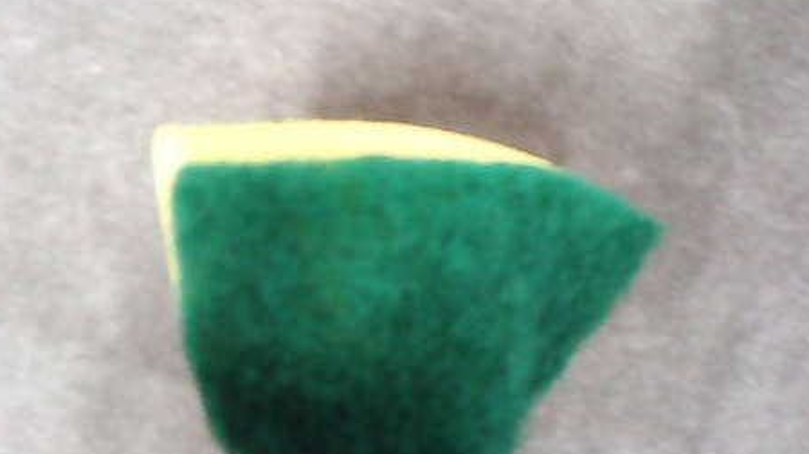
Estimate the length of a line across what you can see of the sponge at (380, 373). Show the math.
True size: about 4.9 cm
Opposite edges: (169, 262), (518, 446)
Size in pixels = sqrt((518 - 169)^2 + (446 - 262)^2) = 395 px
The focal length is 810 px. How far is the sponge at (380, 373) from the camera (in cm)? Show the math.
Distance from the camera = focal length * true size / size in pixels = 810 * 4.9 / 395 = 10.0 cm
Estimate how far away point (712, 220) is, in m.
0.129
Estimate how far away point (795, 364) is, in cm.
13.2
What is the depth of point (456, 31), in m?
0.126
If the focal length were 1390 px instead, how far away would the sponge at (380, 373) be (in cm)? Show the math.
Distance from the camera = focal length * true size / size in pixels = 1390 * 4.9 / 395 = 17.2 cm
